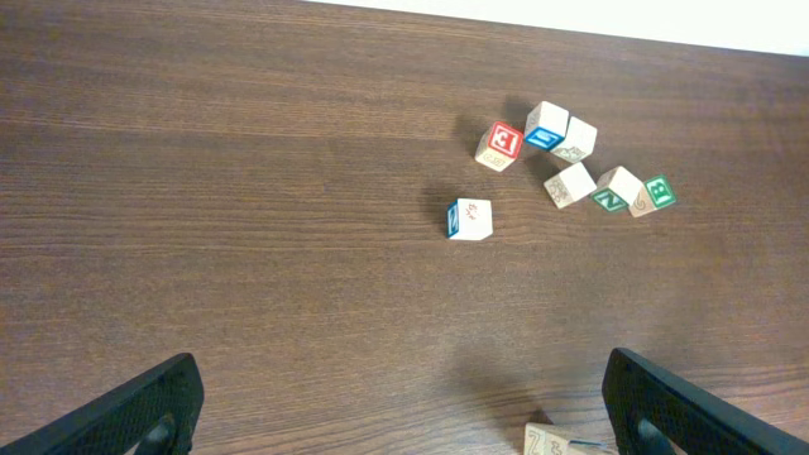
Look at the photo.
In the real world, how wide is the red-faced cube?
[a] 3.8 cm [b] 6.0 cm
a
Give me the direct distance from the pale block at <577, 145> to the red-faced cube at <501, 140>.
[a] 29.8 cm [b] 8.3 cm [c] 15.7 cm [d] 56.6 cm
b
